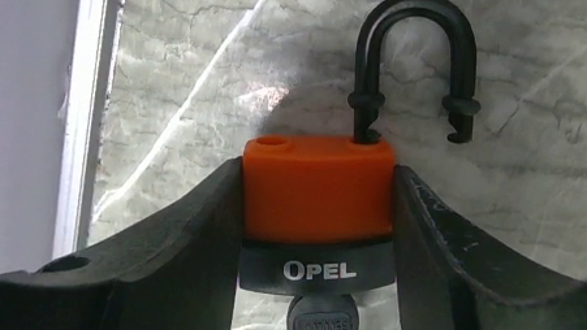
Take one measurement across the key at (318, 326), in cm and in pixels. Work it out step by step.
True size ≈ 2.2 cm
Edge pixels: (288, 326), (357, 326)
Size in pixels = 357 - 288 = 69 px
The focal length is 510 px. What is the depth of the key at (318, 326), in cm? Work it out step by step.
Distance from the camera = focal length × true size / size in pixels = 510 × 2.2 / 69 = 16.3 cm
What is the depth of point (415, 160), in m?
0.151
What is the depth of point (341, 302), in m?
0.158
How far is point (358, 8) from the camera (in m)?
0.139
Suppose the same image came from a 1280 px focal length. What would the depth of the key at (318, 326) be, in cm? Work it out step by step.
Distance from the camera = focal length × true size / size in pixels = 1280 × 2.2 / 69 = 40.8 cm
